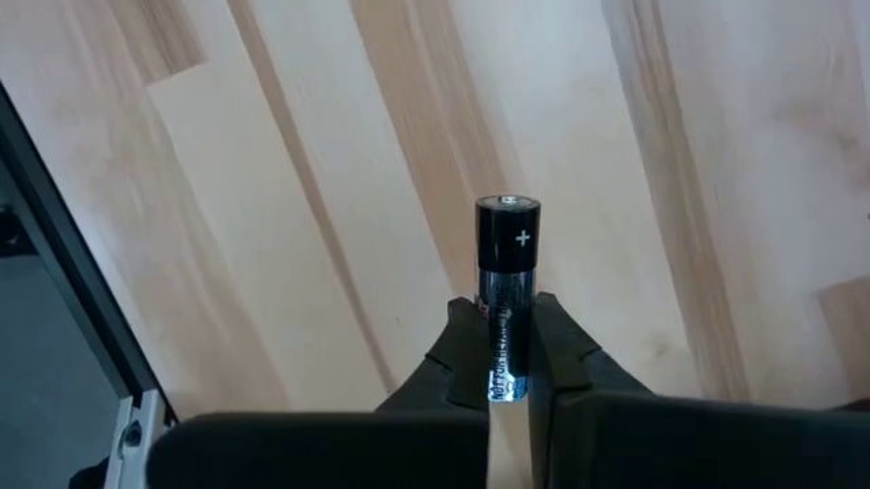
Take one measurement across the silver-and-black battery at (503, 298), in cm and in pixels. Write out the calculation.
Physical span ≈ 1.2 cm
Opposite edges: (477, 298), (532, 298)
Span in pixels = 532 - 477 = 55 px
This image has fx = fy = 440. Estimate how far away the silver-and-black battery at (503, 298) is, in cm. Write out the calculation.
Depth = focal length × physical span / span in pixels = 440 × 1.2 / 55 = 9.6 cm
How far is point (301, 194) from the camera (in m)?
0.182
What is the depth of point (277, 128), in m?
0.176
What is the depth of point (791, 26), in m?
0.166
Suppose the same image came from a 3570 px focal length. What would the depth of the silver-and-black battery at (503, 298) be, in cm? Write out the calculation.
Depth = focal length × physical span / span in pixels = 3570 × 1.2 / 55 = 77.9 cm
